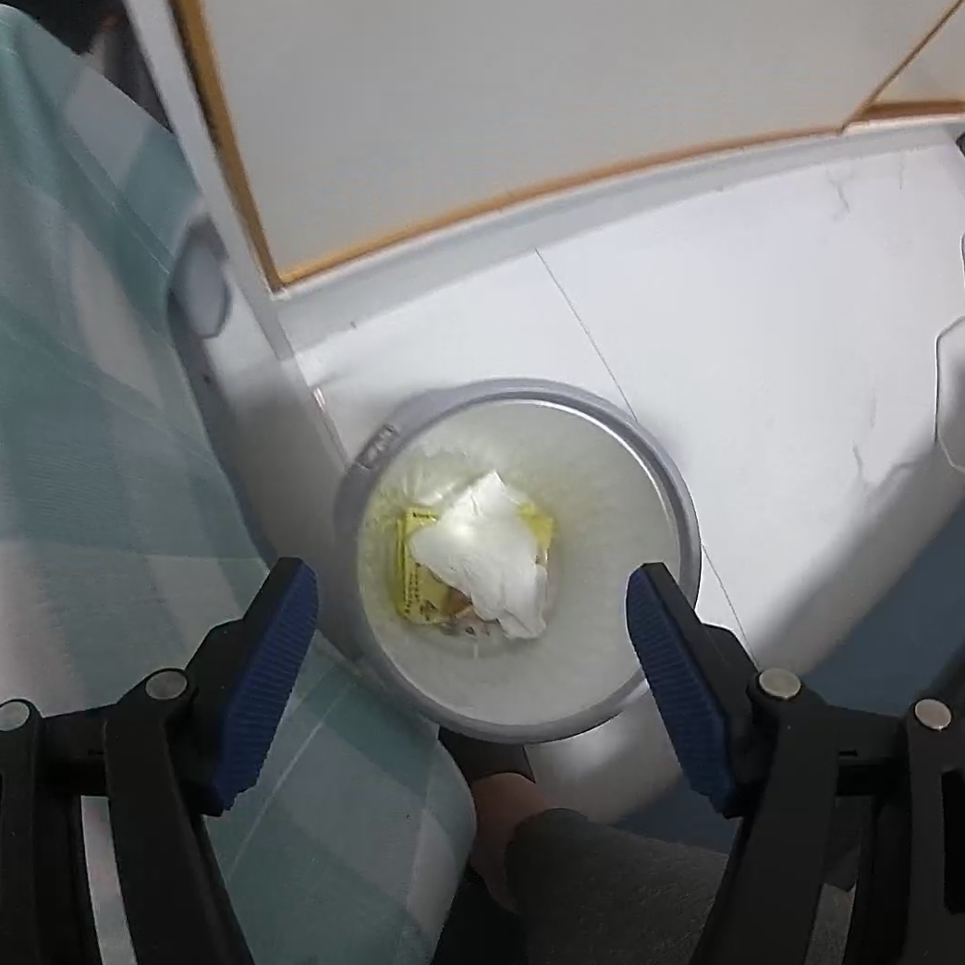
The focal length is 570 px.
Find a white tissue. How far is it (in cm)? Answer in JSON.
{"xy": [482, 550], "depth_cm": 47.6}
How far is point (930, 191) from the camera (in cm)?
76.6
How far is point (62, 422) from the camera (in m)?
0.131
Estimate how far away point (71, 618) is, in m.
0.096
